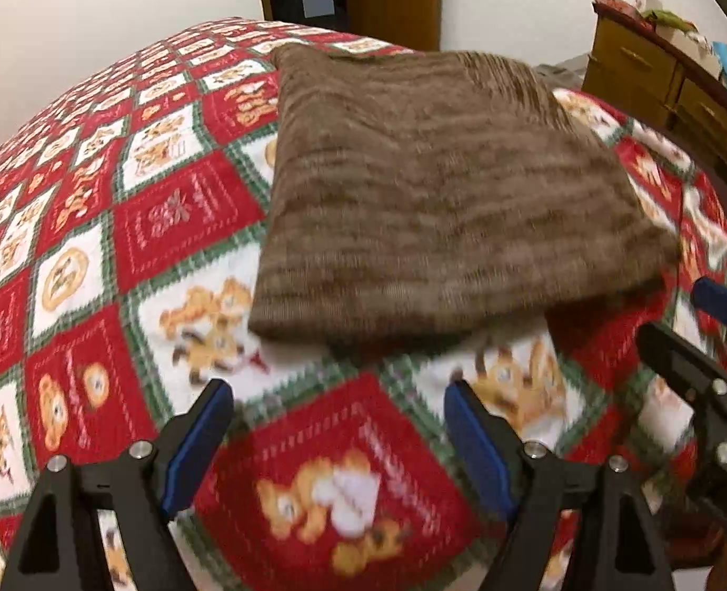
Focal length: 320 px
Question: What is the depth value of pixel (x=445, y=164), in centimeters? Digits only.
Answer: 13.5

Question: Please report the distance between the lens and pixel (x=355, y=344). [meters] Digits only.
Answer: 0.119

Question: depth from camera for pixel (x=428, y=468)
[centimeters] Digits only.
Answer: 9.6

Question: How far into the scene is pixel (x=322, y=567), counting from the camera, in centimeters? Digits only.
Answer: 7.6

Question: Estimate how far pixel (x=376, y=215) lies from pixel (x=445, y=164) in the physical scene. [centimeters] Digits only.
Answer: 4.6

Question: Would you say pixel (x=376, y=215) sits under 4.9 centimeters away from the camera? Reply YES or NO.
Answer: NO

